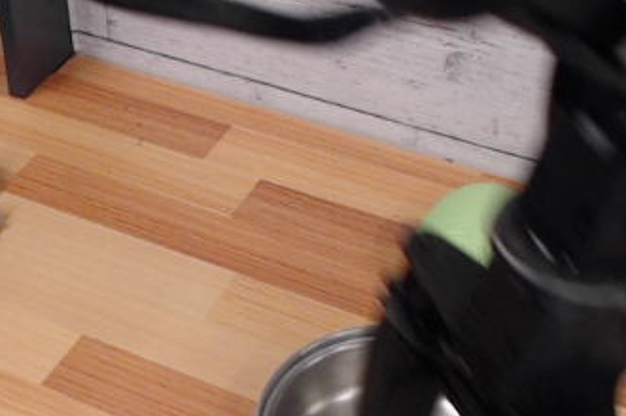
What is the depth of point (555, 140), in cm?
26.1
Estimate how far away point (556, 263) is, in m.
0.27
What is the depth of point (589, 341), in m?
0.29
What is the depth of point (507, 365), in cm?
29.5
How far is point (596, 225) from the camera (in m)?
0.26
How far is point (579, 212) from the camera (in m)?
0.26
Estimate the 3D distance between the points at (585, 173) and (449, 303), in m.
0.07
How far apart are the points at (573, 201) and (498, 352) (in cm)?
5.2
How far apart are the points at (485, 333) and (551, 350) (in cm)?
2.0
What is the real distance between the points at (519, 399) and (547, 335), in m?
0.03
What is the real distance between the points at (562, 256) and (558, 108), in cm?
3.5
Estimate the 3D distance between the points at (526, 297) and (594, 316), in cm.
1.7
